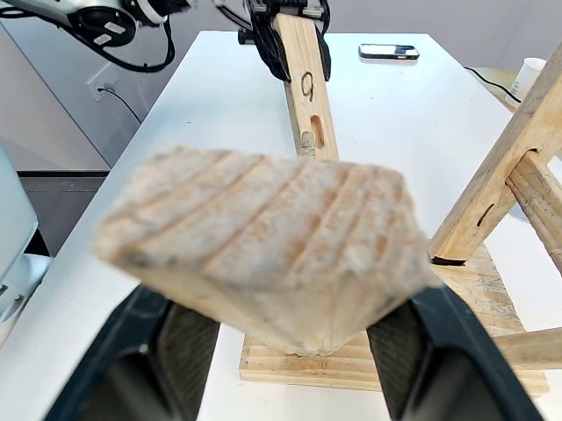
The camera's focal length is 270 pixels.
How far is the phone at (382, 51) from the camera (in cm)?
68.8
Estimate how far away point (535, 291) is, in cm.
26.6
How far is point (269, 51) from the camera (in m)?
0.25
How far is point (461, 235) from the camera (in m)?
0.24
